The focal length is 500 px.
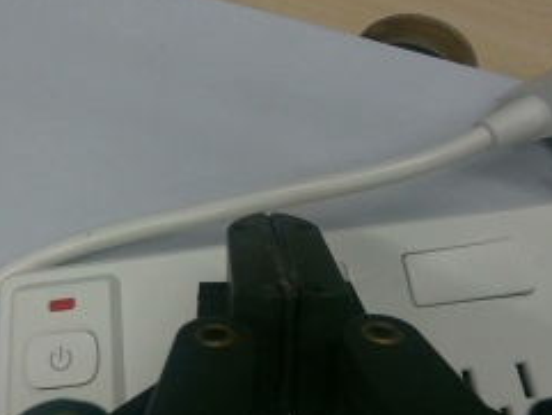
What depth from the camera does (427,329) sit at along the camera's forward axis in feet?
0.402

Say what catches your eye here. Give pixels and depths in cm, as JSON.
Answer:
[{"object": "white power strip", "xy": [472, 319], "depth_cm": 12.4}]

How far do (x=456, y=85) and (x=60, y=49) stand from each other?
14.6 cm

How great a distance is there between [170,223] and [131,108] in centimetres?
5.5

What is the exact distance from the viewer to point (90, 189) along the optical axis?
6.46 inches

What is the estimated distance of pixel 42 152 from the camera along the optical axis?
6.67 inches

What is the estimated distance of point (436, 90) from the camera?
0.179 meters

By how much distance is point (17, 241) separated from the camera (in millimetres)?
156

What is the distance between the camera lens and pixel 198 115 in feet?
0.577

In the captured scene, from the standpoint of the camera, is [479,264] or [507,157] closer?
[479,264]

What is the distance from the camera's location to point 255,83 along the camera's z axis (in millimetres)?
181

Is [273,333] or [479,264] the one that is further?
[479,264]

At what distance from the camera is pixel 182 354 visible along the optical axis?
0.218 ft

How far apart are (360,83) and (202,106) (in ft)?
0.185

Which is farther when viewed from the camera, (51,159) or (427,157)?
(51,159)

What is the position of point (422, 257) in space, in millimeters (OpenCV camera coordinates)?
(36, 13, 129)

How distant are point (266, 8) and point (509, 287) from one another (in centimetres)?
15.5

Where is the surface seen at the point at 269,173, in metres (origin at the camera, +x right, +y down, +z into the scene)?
(-0.003, -0.011, 0.167)
